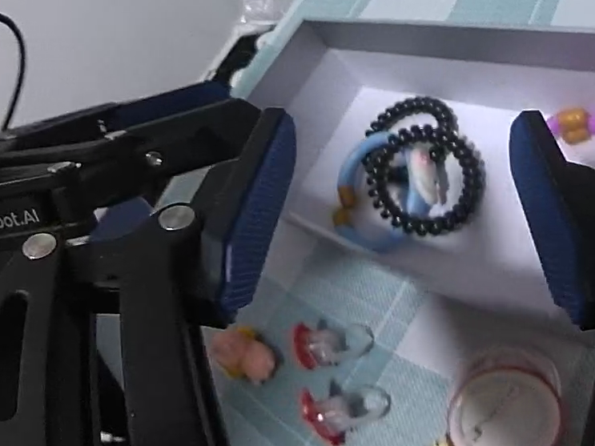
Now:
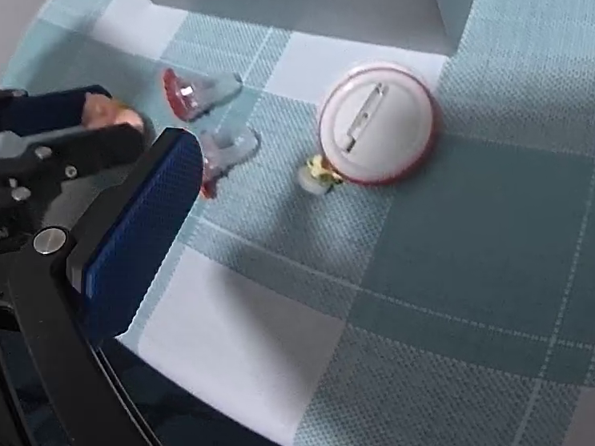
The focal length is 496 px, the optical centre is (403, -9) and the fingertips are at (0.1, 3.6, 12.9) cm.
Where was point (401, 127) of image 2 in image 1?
[528, 430]
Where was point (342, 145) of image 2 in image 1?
[469, 436]
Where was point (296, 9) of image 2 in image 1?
[431, 268]
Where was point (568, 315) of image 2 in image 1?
out of view
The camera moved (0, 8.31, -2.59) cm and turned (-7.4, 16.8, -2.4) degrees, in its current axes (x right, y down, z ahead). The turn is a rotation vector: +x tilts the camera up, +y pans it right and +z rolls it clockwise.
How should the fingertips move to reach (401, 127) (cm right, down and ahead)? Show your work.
In image 1: (528, 430)
Lens distortion: too large to triangulate
Depth ≈ 16.0 cm
Right of the camera = (x - centre x) * depth / focal length = (401 - 403) * 16.0 / 496 = -0.1 cm
Down from the camera = (y - centre y) * depth / focal length = (127 - (-9)) * 16.0 / 496 = 4.4 cm
Offset = (right, down, depth) - fingertips = (-0.1, 4.4, 16.0) - (0.1, 3.6, 12.9) = (-0.2, 0.8, 3.1) cm
Between the fingers? no
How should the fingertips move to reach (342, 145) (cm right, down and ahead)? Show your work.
In image 1: (469, 436)
Lens distortion: too large to triangulate
Depth ≈ 16.2 cm
Right of the camera ≈ -2.1 cm
Down from the camera ≈ 5.2 cm
Offset = (right, down, depth) - fingertips = (-2.1, 5.2, 16.2) - (0.1, 3.6, 12.9) = (-2.2, 1.6, 3.3) cm
Between the fingers? no
